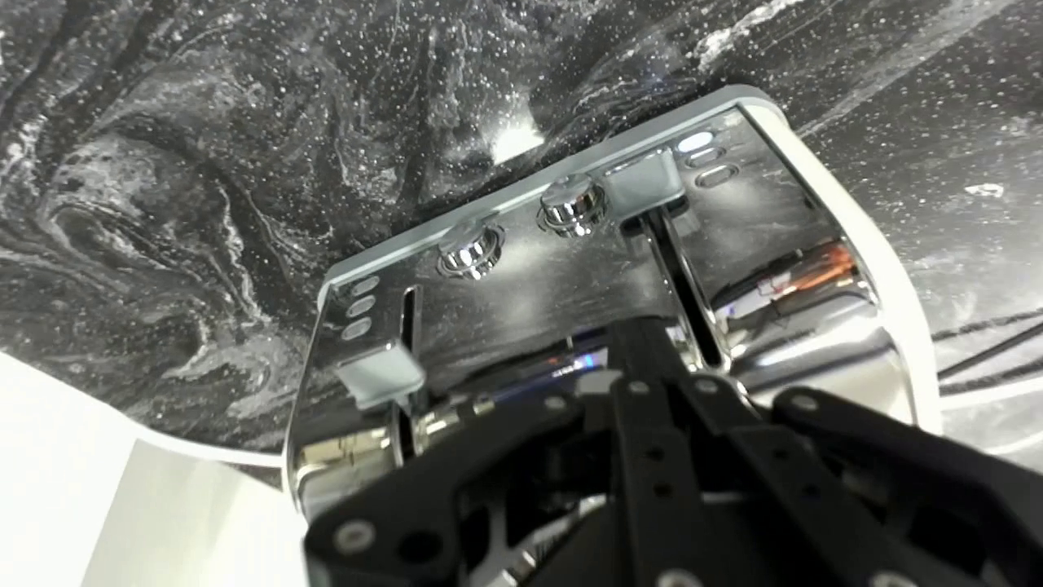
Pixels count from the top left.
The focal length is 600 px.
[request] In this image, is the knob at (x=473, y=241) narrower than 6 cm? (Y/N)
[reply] Y
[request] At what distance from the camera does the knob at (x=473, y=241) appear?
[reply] 27.6 cm
